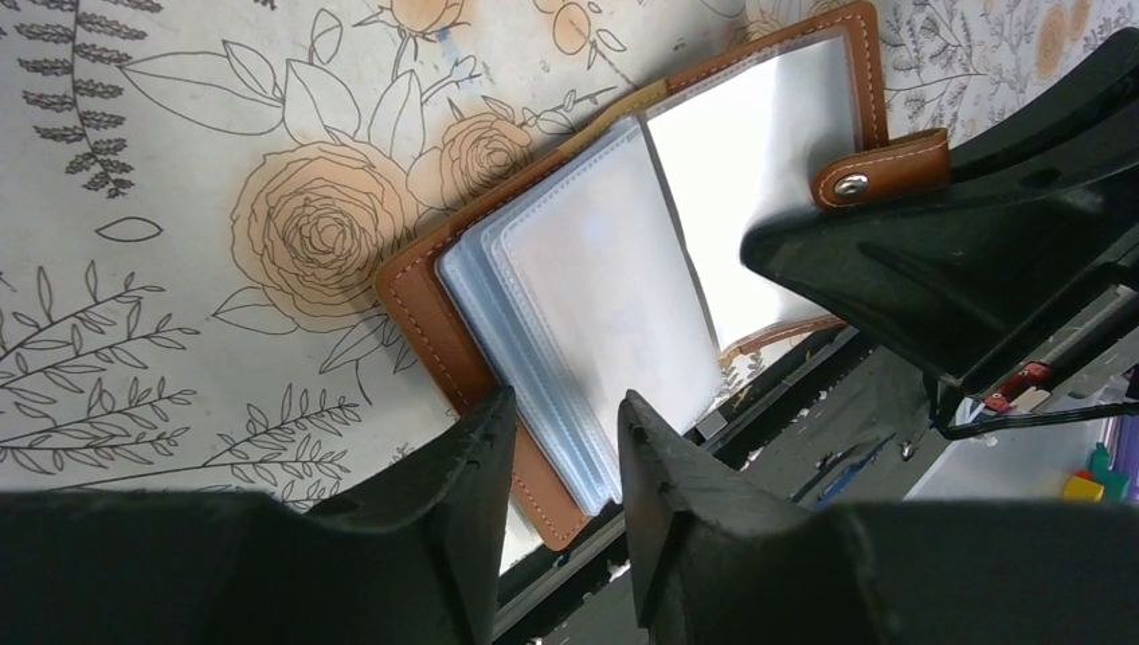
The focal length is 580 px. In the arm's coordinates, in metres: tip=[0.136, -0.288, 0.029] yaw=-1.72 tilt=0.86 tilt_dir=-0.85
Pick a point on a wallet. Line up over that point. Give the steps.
Wallet: pixel (884, 168)
Where the gripper would land: (556, 397)
Gap right in the picture ≈ 0.095 m
Gap up in the picture ≈ 0.059 m
Picture right, in the arm's axes = (cos(yaw), sin(yaw)) = (cos(-1.72), sin(-1.72)) = (-0.149, -0.989)
Picture up, in the arm's axes = (-sin(yaw), cos(yaw)) = (0.989, -0.149)
Move = gap right * picture right + gap up * picture up = 0.095 * (-0.149, -0.989) + 0.059 * (0.989, -0.149) = (0.044, -0.103) m
Goal = tip + move = (0.136, -0.288) + (0.044, -0.103) = (0.180, -0.391) m
Length of the move = sqrt(0.044^2 + (-0.103)^2) = 0.112 m
Lined up to begin with (within 0.02 m)? 0.112 >= 0.02, so no
